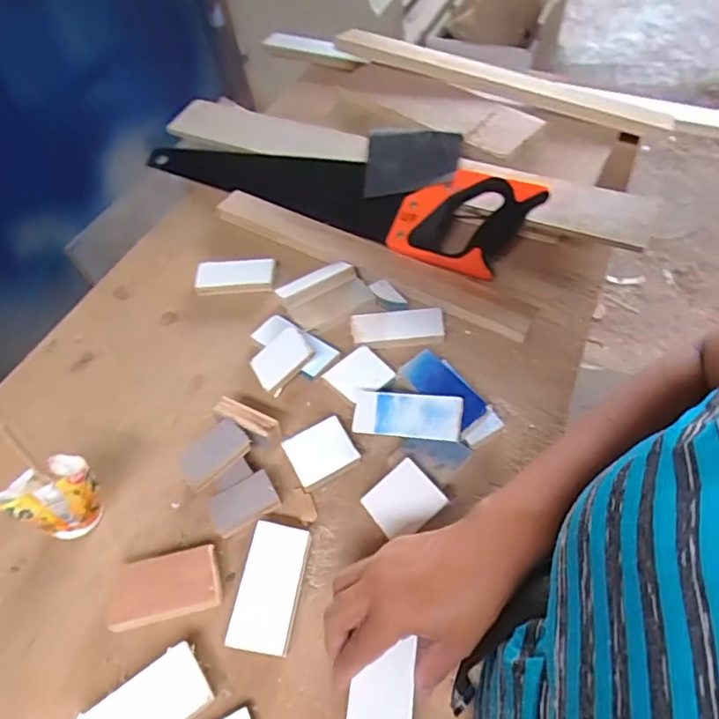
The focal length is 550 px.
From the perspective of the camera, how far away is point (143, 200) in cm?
104.3

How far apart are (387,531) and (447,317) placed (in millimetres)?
240

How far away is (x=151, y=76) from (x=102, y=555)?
36.97 inches

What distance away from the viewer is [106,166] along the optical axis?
1018 mm

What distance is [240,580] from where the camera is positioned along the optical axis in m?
0.431

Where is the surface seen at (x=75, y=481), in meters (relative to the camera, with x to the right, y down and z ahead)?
(-0.220, 0.095, 0.423)

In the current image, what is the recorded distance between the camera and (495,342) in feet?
1.835

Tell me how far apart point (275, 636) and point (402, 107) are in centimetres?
63.7

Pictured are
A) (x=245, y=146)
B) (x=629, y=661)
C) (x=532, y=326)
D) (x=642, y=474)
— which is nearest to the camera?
(x=629, y=661)

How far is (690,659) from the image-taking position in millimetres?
196

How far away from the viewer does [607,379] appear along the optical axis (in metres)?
1.393

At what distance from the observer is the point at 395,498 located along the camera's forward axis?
446 millimetres

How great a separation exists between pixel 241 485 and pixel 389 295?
25.2cm

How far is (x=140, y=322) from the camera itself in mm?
586

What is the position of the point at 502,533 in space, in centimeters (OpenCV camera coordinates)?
(9.3, 11.3, 35.5)

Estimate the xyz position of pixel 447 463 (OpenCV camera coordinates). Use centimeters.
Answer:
(7.6, 8.9, 47.1)

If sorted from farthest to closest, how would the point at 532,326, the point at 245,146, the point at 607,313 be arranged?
the point at 607,313 > the point at 245,146 > the point at 532,326

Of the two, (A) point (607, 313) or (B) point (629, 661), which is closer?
(B) point (629, 661)

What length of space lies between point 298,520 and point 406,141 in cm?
43.9

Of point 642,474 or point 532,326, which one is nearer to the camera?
point 642,474

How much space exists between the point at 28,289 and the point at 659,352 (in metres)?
1.500

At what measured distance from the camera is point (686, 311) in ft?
5.340
